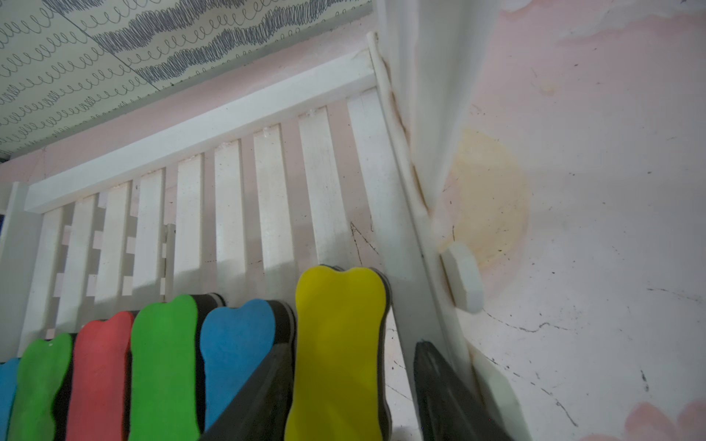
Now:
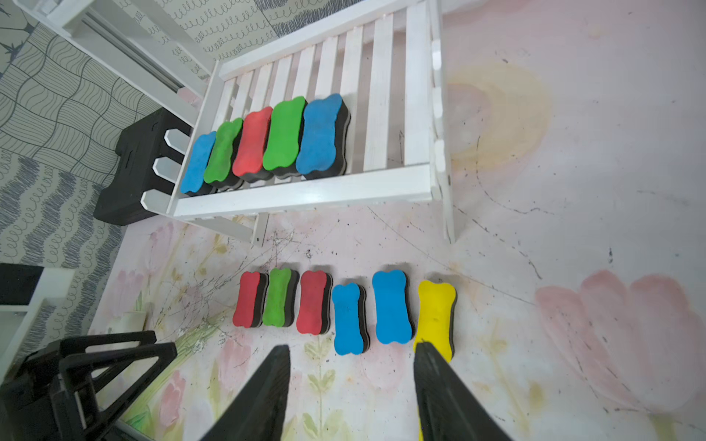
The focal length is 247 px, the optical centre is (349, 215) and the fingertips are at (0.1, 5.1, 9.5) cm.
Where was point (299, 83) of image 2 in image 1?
[183, 232]
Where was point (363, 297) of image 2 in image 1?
out of view
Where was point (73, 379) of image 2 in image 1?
out of view
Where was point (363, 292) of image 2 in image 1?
out of view
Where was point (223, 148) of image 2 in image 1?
[33, 416]
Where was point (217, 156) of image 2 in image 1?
[24, 437]
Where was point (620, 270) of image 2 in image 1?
[661, 400]
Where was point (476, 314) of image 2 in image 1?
out of view
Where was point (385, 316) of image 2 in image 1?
out of view
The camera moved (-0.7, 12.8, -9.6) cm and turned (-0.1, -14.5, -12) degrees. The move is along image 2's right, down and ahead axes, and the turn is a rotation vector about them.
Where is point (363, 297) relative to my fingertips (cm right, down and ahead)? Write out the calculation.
Match in image 1: out of view, so can't triangulate
Depth by eye ≈ 29.4 cm
Right of the camera ≈ 1.7 cm
Down from the camera ≈ 9.0 cm
From the fingertips = (right, down, depth) - fingertips = (1.7, 9.0, 29.4) - (0.1, 5.1, 9.5) = (1.6, 3.9, 19.9) cm
Would closing now pinch that exact spot? no
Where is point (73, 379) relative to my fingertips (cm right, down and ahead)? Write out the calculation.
Match in image 1: out of view, so can't triangulate
Depth by eye ≈ 19.1 cm
Right of the camera ≈ -21.3 cm
Down from the camera ≈ 11.9 cm
From the fingertips = (right, down, depth) - fingertips = (-21.3, 11.9, 19.1) - (0.1, 5.1, 9.5) = (-21.4, 6.8, 9.6) cm
Would closing now pinch that exact spot? no
